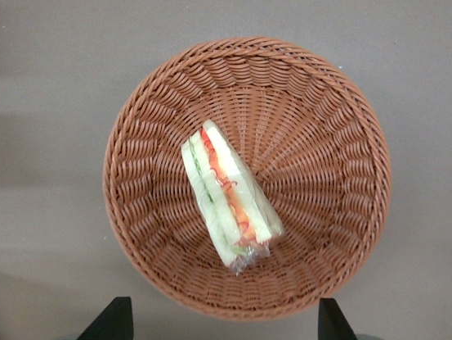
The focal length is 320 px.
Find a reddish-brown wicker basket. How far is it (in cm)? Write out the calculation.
Location: (152, 123)
Edge pixels: (105, 200), (388, 158)
Size in the image = √((388 − 105)² + (200 − 158)²) = 286 px
Real size ≈ 28.9 cm
Depth = focal length × real size ÷ size in the image = 320 × 28.9 ÷ 286 = 32.3 cm
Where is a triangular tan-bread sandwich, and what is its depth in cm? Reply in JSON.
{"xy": [229, 197], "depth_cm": 27.8}
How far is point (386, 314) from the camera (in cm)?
41.4
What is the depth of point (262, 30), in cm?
33.7
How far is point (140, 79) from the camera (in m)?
0.35
